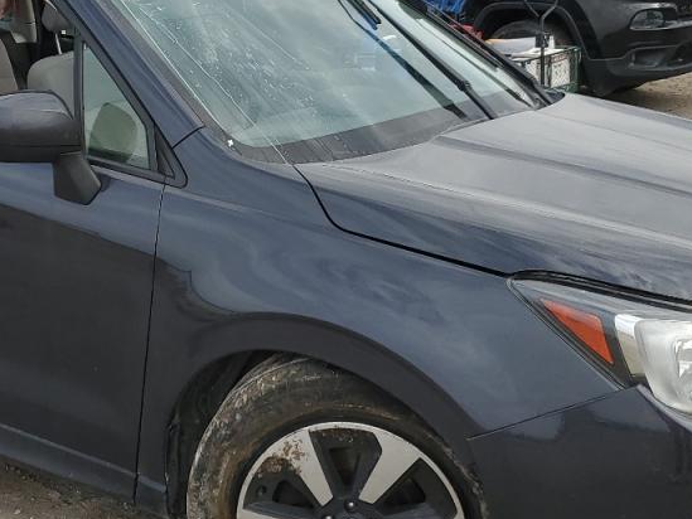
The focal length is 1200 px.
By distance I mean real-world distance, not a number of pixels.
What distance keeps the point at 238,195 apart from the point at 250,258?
0.16 metres

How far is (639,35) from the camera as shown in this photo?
8.96 metres

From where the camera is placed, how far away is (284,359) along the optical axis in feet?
8.95

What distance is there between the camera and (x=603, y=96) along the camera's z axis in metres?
9.72

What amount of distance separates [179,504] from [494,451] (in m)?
0.95

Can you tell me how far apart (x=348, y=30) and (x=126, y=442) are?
1.41 meters

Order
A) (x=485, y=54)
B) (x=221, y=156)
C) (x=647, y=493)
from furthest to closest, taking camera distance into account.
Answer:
(x=485, y=54), (x=221, y=156), (x=647, y=493)

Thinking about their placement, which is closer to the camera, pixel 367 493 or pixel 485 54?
pixel 367 493

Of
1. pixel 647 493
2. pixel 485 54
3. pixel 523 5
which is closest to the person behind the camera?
pixel 647 493

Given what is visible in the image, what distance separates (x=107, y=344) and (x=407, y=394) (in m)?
0.83

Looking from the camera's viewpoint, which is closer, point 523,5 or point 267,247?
point 267,247

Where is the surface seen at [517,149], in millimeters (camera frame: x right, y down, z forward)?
(442, -287, 3162)

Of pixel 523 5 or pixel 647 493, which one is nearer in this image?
pixel 647 493

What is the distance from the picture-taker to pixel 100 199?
9.39 ft

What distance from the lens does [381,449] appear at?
2.58 meters

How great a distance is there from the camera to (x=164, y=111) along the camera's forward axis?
2.86 metres

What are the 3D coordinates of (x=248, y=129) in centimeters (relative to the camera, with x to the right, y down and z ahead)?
(-24, -32, 290)

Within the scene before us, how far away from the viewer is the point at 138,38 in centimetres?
295

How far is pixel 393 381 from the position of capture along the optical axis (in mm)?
2490

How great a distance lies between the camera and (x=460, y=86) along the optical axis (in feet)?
12.0

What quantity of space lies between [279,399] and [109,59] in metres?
0.96

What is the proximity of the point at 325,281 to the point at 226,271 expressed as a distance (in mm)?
252

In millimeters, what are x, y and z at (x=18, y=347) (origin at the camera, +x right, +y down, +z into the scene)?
(-852, 228, 3048)
